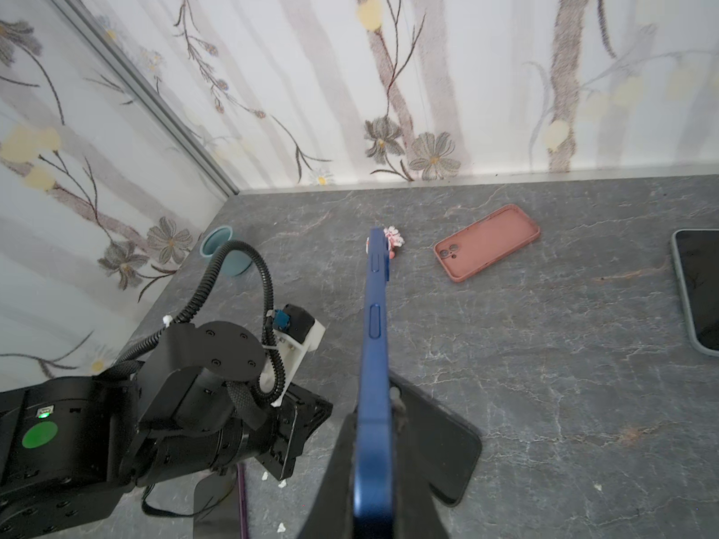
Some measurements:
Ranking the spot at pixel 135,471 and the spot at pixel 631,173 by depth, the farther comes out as the spot at pixel 631,173.
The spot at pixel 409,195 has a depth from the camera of 0.593 m.
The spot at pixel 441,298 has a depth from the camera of 0.449 m.
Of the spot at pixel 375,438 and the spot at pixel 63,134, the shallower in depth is the spot at pixel 375,438.
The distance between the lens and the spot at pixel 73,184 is 0.621 m.
